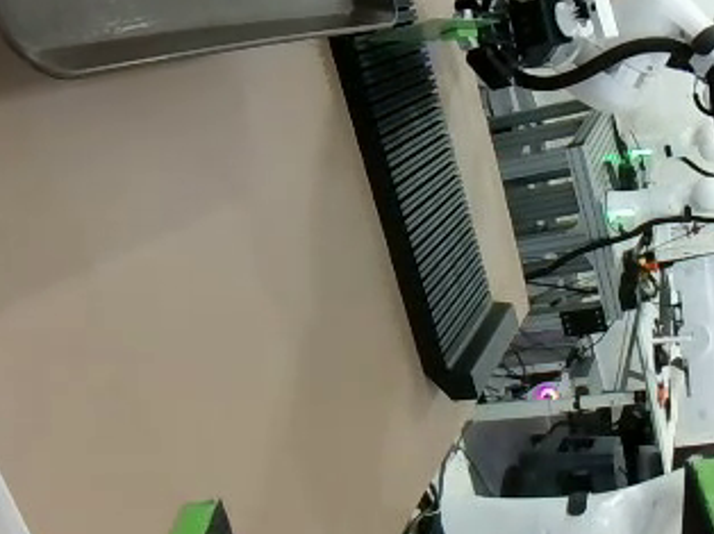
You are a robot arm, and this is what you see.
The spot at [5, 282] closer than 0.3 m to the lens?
No
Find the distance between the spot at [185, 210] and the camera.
0.516 m
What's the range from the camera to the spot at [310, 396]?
0.617 m
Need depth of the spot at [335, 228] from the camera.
0.686 m
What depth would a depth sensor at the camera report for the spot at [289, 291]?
0.612 m
